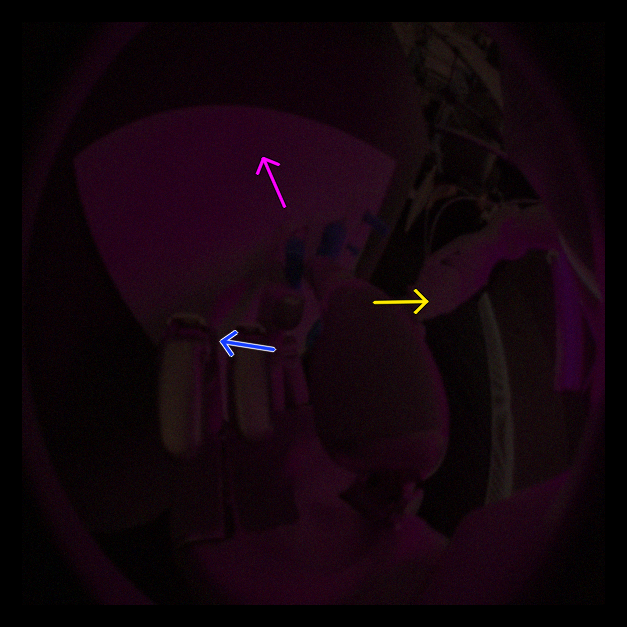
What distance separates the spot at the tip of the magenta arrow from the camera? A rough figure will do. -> ~8 cm
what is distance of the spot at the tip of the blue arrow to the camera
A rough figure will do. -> ~13 cm
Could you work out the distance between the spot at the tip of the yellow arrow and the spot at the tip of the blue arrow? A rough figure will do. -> ~37 cm
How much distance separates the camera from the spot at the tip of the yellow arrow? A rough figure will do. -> ~30 cm
